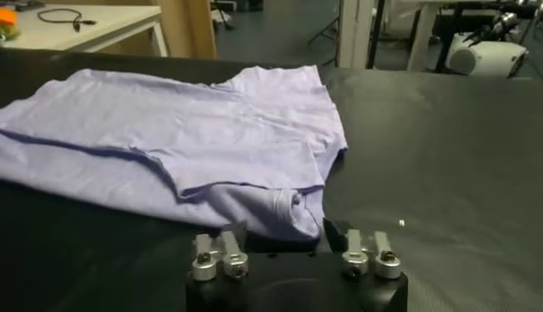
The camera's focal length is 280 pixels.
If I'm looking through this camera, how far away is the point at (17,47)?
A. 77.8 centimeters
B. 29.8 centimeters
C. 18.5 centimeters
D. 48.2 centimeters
A
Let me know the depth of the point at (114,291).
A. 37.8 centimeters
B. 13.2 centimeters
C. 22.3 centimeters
C
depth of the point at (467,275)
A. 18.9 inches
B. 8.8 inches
B
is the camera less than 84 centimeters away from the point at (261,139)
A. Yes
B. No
A
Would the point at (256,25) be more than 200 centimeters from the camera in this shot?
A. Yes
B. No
A
